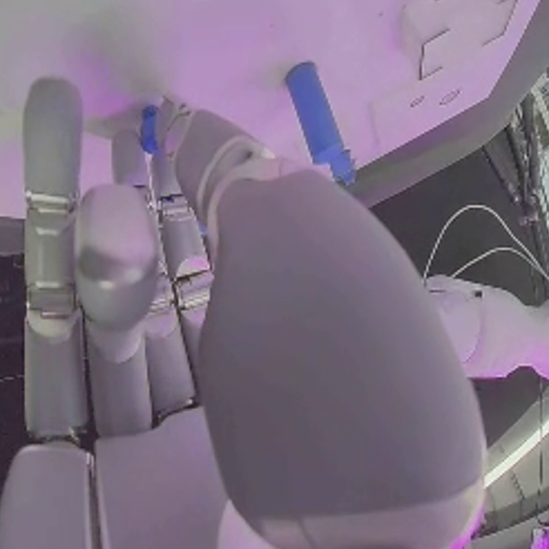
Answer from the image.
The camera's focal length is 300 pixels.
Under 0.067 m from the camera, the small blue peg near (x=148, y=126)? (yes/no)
No.

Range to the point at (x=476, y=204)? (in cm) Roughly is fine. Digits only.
72

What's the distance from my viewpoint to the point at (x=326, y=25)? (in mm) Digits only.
123

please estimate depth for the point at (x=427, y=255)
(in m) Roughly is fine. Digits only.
0.80

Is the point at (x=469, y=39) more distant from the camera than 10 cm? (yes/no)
Yes.

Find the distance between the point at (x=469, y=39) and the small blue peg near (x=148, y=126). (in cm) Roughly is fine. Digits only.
18

